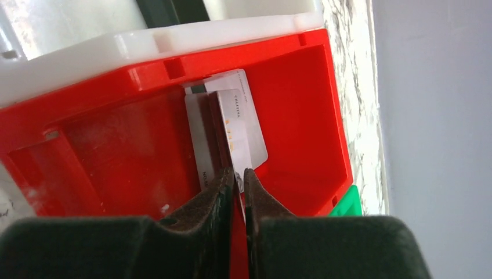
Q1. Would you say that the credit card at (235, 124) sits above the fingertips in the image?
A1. Yes.

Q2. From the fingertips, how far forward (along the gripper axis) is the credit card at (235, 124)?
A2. Around 6 centimetres to go.

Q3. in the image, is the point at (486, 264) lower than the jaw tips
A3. Yes.

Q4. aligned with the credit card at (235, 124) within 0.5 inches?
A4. No

